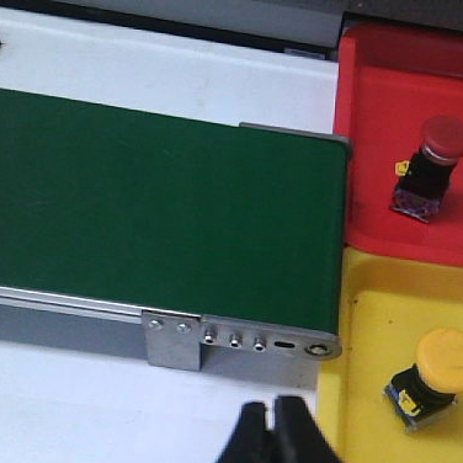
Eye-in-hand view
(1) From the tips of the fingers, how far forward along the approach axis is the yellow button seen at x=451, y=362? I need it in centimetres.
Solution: 19 centimetres.
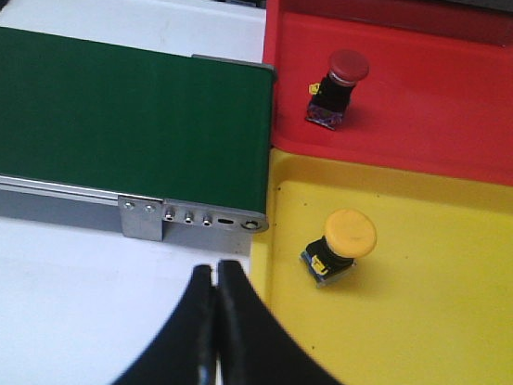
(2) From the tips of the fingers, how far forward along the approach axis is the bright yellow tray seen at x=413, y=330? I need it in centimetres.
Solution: 21 centimetres.
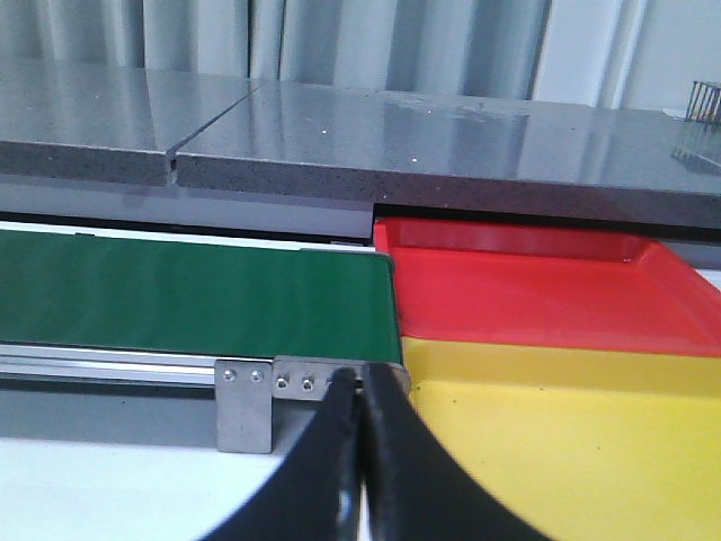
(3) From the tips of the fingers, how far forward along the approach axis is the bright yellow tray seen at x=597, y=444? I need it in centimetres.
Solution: 21 centimetres.
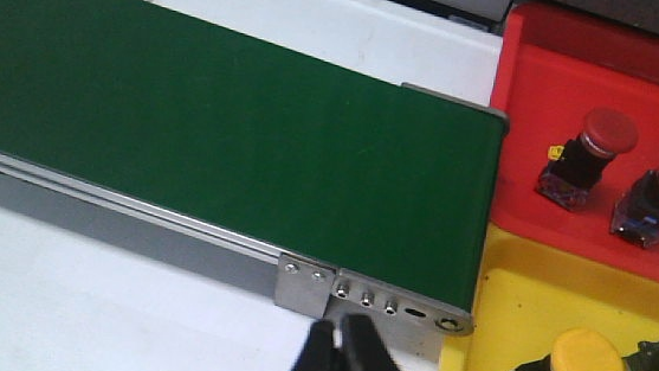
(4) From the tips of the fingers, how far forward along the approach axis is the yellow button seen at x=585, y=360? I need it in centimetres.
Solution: 15 centimetres.
